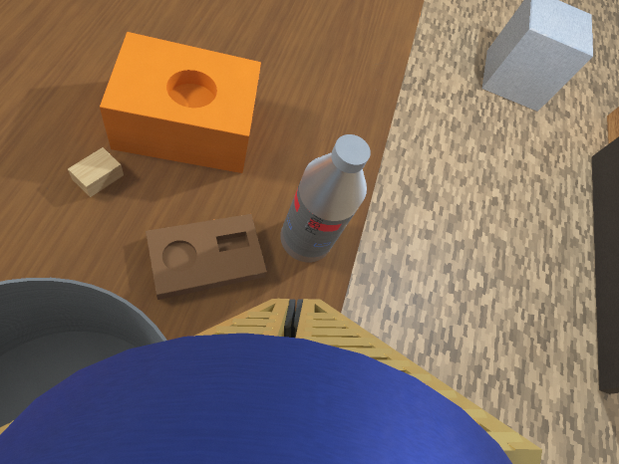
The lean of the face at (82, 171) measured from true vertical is 90 degrees.
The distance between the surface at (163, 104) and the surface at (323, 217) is 0.21 m.
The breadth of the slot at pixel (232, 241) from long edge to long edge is 0.02 m.
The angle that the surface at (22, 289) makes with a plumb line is 1 degree.
